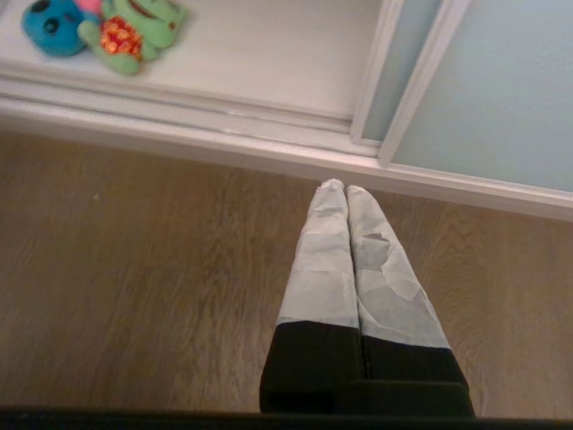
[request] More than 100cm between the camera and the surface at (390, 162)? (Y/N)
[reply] N.
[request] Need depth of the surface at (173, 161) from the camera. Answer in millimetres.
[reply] ~828mm.
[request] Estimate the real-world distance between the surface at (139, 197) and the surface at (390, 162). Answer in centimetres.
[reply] ~51cm.
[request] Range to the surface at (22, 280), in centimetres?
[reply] ~73cm.
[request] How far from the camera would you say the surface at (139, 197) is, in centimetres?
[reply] ~80cm.
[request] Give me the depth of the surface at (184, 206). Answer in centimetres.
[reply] ~79cm.
